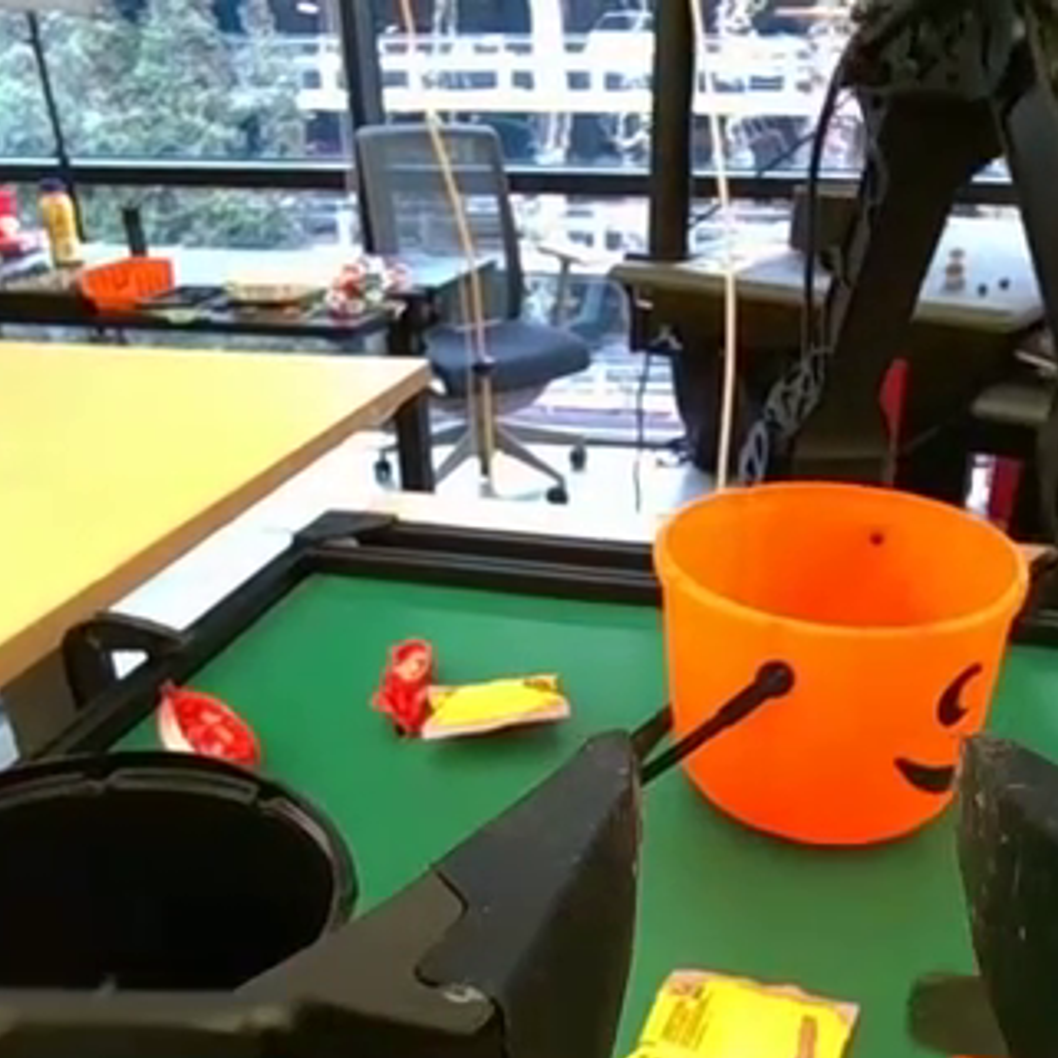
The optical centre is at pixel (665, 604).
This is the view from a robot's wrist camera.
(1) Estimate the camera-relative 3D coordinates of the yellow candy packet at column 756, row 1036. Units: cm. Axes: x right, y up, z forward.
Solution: (3.5, -16.7, 41.1)
